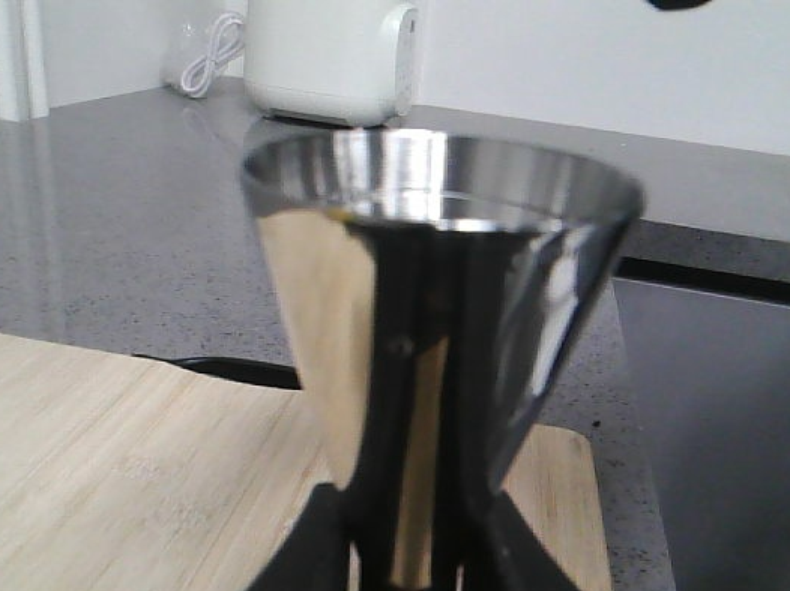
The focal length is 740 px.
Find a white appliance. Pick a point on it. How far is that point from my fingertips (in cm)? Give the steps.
Where the fingertips would meet: at (409, 539), depth ≈ 11.6 cm
White appliance: at (326, 60), depth ≈ 89.6 cm
Forward = object depth − fingertip depth = 89.6 − 11.6 = 78.0 cm
Right of the fingertips ≈ -10.3 cm
Down from the fingertips ≈ -35.7 cm
Distance = √(forward² + right² + down²) = √(78.0² + (-10.3)² + (-35.7)²) = 86.4 cm
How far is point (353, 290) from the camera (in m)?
0.07
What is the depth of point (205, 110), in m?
0.96
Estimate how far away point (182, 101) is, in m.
1.00
